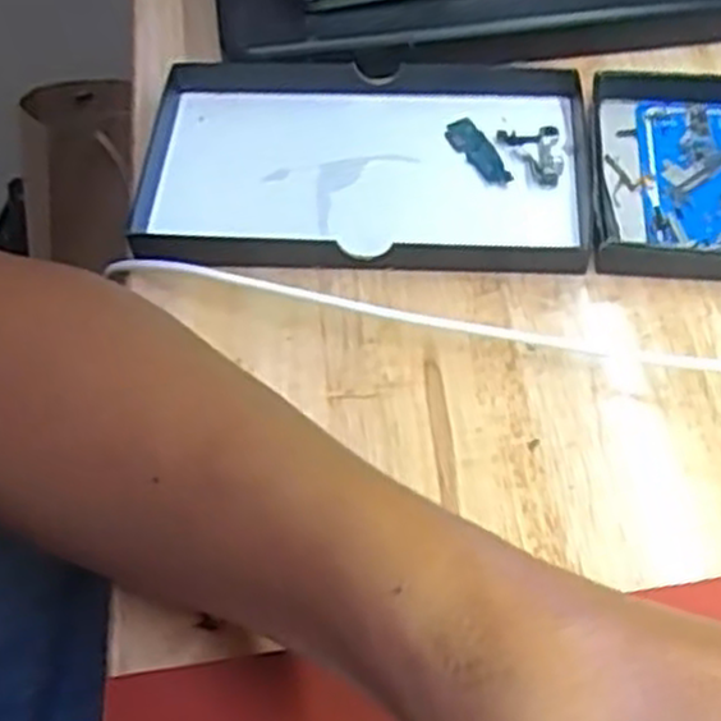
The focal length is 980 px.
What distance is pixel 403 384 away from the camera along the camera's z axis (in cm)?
34.8

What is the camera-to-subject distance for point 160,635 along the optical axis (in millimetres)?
302

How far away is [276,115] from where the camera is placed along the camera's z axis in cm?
43.8

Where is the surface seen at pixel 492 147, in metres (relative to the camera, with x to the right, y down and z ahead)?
(0.056, -0.088, 0.407)

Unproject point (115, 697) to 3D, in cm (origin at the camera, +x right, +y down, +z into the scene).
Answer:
(-7.0, 9.8, 28.6)

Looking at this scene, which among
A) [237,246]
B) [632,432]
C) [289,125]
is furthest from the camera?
[289,125]

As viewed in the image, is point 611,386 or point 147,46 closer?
point 611,386

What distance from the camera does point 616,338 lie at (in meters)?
0.355

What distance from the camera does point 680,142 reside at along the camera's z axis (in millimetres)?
400

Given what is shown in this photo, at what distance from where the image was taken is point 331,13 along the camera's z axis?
1.464 ft

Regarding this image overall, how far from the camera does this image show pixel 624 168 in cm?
40.0

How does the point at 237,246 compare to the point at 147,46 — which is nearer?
the point at 237,246

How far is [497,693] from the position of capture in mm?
164

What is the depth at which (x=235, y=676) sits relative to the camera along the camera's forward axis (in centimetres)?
28.3

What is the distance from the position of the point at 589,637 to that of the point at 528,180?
26.3cm

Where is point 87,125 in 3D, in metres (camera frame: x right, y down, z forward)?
(-0.246, -0.213, 0.927)

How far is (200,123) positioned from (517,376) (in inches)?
7.43

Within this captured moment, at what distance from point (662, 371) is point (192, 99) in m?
0.241

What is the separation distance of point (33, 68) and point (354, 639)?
1.023m

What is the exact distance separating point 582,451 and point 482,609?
6.25 inches

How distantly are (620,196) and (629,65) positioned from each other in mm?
80

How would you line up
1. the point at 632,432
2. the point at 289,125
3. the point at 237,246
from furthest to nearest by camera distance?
the point at 289,125 → the point at 237,246 → the point at 632,432
